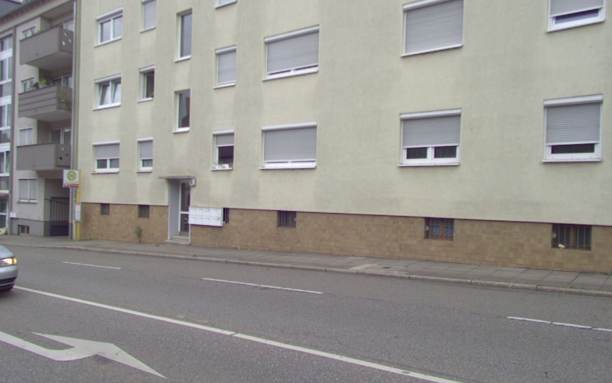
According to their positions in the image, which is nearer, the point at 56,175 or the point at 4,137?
the point at 56,175

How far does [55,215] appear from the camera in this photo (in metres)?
25.2

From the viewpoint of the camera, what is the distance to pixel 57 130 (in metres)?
25.3

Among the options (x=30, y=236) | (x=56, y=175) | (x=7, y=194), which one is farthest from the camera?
(x=7, y=194)

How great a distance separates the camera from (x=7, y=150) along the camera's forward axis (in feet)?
90.7

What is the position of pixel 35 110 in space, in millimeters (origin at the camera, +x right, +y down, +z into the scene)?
(-13600, -3945, 23441)

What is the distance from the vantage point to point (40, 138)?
25516 mm

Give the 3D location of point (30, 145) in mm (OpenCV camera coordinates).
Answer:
(-15224, -2457, 25768)

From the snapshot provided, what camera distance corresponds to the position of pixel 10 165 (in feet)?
88.0

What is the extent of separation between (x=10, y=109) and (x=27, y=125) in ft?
7.42

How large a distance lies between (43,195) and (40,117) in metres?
3.98

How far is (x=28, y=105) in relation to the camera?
78.2ft

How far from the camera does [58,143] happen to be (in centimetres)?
2639

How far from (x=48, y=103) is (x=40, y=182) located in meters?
4.59

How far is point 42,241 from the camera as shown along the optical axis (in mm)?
23049

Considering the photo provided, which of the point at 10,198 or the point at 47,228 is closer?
the point at 47,228

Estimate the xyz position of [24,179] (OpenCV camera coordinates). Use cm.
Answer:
(-1574, -67, 2593)

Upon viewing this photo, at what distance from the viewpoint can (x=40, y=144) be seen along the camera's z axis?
25521 mm

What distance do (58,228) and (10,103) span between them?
8472 mm

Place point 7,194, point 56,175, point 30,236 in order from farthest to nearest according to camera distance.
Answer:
1. point 7,194
2. point 30,236
3. point 56,175

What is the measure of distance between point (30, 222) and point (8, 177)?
5.82 meters

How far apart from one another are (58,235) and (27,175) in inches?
148

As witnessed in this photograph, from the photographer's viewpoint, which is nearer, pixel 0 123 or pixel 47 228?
pixel 47 228
